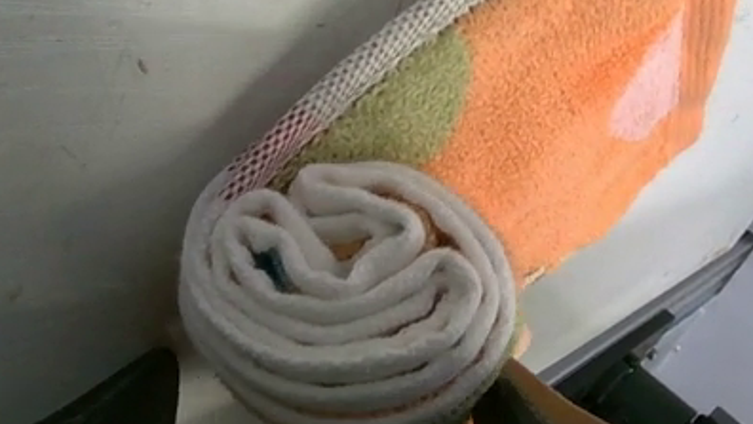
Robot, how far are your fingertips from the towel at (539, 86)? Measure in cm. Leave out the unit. 6.6
